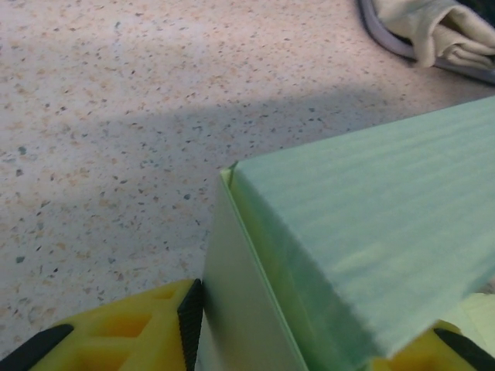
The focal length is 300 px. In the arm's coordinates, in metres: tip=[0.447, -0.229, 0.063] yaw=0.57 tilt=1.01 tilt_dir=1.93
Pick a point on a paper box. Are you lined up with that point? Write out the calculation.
Paper box: at (351, 237)
Going straight down, the gripper lands at: (251, 295)
Offset right in the image ≈ 0.007 m
Offset up in the image ≈ 0.005 m
Image right, in the arm's axes = (cos(yaw), sin(yaw)) = (cos(0.57), sin(0.57)) = (0.842, 0.540)
Image up, in the arm's axes = (-sin(yaw), cos(yaw)) = (-0.540, 0.842)
Move = offset right * image right + offset up * image up = 0.007 * (0.842, 0.540) + 0.005 * (-0.540, 0.842) = (0.003, 0.008) m
Goal = tip + move = (0.447, -0.229) + (0.003, 0.008) = (0.450, -0.221) m
Distance to move = sqrt(0.003^2 + 0.008^2) = 0.009 m
Lined up (within 0.02 m)? 0.009 < 0.02, so yes
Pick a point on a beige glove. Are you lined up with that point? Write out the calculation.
Beige glove: at (444, 28)
Going straight down, the gripper lands at: (251, 295)
Offset right in the image ≈ 0.162 m
Offset up in the image ≈ 0.211 m
Image right, in the arm's axes = (cos(yaw), sin(yaw)) = (cos(0.57), sin(0.57)) = (0.842, 0.540)
Image up, in the arm's axes = (-sin(yaw), cos(yaw)) = (-0.540, 0.842)
Move = offset right * image right + offset up * image up = 0.162 * (0.842, 0.540) + 0.211 * (-0.540, 0.842) = (0.022, 0.265) m
Goal = tip + move = (0.447, -0.229) + (0.022, 0.265) = (0.469, 0.036) m
Distance to move = sqrt(0.022^2 + 0.265^2) = 0.266 m
Lined up (within 0.02 m)? 0.266 >= 0.02, so no
